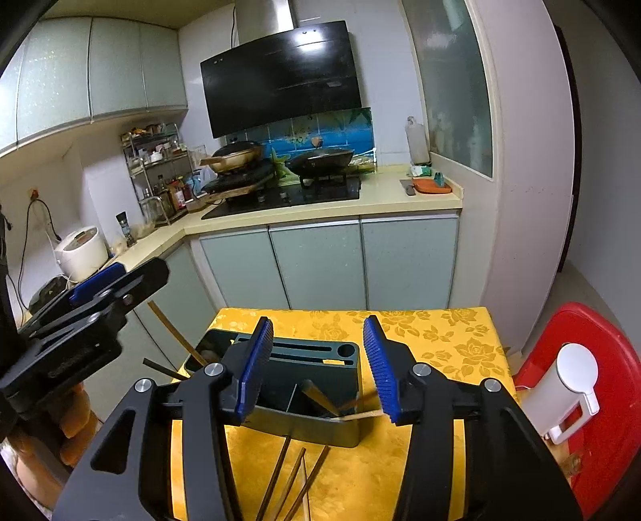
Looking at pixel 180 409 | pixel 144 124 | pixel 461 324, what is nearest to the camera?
pixel 180 409

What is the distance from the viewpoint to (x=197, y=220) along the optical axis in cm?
109.3

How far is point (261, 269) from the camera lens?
108.9cm

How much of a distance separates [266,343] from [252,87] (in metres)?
1.377

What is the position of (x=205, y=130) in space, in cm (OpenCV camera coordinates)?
(-72.7, -85.7, 130.7)

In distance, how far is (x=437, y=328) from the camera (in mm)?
451

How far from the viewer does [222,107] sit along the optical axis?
110.5cm

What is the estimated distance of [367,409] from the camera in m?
0.336

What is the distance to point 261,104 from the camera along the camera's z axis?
1084 millimetres

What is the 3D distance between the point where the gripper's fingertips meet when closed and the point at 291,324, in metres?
0.429

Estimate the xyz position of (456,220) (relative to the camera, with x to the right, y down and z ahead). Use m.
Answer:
(0.522, -0.160, 0.815)

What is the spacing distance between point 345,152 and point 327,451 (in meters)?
1.032

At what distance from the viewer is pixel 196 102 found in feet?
3.968

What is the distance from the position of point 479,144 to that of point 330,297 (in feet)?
2.827

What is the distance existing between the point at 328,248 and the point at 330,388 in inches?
28.99

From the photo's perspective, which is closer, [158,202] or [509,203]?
[509,203]

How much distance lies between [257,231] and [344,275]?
1.322 feet

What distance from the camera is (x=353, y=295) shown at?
1.074 m

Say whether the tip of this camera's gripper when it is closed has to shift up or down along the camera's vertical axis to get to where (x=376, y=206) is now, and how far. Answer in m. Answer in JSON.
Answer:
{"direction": "up", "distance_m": 0.239}

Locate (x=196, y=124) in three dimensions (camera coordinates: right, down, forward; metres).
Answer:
(-0.793, -0.906, 1.290)

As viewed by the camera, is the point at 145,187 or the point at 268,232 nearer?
the point at 268,232

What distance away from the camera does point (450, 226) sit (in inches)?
32.74

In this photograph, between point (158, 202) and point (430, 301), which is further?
point (158, 202)

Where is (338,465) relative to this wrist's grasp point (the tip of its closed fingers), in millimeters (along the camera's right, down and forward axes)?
(27, 248, 131)

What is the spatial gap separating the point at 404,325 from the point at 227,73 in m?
1.450

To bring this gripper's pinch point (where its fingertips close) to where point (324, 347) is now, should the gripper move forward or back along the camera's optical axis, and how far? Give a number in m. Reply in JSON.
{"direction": "forward", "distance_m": 0.136}

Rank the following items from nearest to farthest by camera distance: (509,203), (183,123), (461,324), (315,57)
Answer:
(461,324)
(509,203)
(315,57)
(183,123)
